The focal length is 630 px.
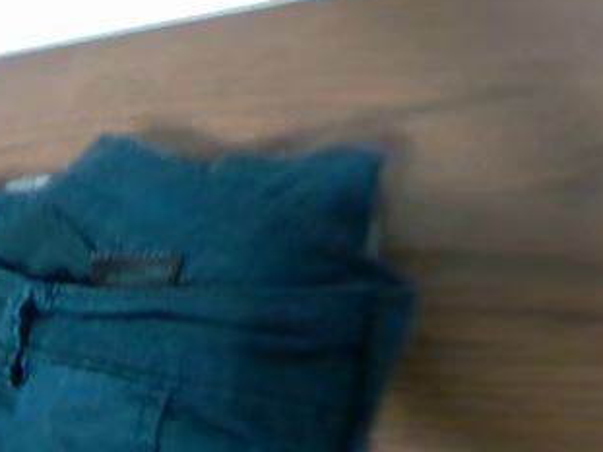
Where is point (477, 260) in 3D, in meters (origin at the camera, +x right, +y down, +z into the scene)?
(0.063, 0.012, 0.221)

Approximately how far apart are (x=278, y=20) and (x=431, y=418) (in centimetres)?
19.5

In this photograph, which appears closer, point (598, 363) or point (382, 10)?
point (598, 363)

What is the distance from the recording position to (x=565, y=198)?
0.219 meters

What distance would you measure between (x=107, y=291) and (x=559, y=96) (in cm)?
17.5

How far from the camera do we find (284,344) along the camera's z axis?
0.592 ft

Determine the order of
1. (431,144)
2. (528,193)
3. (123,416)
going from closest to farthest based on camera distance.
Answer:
(123,416)
(528,193)
(431,144)

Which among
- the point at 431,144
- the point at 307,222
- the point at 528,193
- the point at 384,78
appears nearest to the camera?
the point at 307,222

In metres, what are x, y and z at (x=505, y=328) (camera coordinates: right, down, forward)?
(0.069, 0.035, 0.208)

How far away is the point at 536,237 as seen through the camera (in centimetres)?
21.7

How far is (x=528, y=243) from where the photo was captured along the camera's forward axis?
21.7 centimetres

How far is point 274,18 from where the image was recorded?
30.4 centimetres

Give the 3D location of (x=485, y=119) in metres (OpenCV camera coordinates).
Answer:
(0.071, -0.041, 0.243)

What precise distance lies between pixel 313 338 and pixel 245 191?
0.061 m

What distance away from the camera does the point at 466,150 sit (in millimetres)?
240

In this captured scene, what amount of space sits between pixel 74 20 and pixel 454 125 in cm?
21.2

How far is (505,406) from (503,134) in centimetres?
10.1

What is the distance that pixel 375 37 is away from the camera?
0.910 feet

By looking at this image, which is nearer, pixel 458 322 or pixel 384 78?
pixel 458 322

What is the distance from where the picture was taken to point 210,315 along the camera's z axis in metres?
0.187

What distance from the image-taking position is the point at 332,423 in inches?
6.84

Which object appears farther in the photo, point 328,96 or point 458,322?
point 328,96
